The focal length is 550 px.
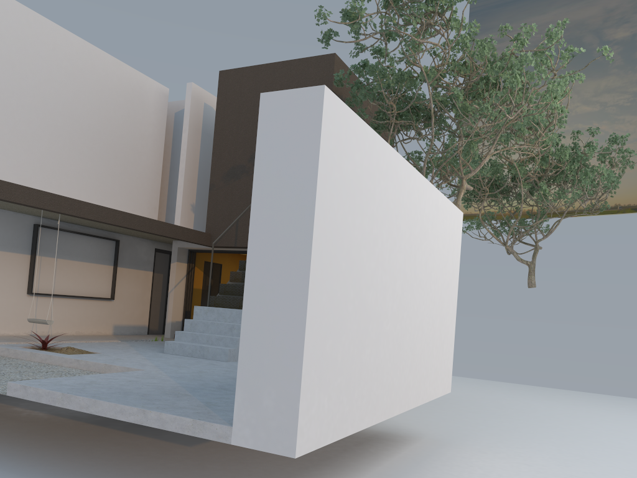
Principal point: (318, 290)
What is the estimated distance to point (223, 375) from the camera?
243 inches

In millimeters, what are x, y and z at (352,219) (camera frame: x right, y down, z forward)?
(247, -521, 3998)

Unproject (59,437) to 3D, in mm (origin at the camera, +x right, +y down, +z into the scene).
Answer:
(-2760, 1564, 5851)

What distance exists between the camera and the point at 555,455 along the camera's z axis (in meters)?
6.82

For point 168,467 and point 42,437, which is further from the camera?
point 42,437

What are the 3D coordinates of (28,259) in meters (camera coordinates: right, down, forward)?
(-5.27, -0.58, 9.97)

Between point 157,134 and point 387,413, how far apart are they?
33.0ft

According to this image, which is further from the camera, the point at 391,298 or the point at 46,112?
the point at 46,112

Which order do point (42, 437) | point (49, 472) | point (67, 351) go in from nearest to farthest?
1. point (49, 472)
2. point (42, 437)
3. point (67, 351)

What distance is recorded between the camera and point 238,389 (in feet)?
11.9

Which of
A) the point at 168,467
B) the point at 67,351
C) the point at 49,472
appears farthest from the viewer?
the point at 67,351

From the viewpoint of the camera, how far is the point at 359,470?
552cm

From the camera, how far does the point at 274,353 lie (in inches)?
139

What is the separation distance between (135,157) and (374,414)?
9.61 m

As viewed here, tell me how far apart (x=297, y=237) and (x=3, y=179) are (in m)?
8.14

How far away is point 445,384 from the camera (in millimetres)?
6885

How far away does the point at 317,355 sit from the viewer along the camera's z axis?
361cm

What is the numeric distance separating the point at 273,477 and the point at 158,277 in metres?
8.89

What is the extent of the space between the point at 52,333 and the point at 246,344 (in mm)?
8286

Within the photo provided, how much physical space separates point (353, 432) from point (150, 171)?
1004cm

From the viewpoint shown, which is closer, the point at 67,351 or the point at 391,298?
the point at 391,298

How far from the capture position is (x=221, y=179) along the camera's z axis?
1150 centimetres

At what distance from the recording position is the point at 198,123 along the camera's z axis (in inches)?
500
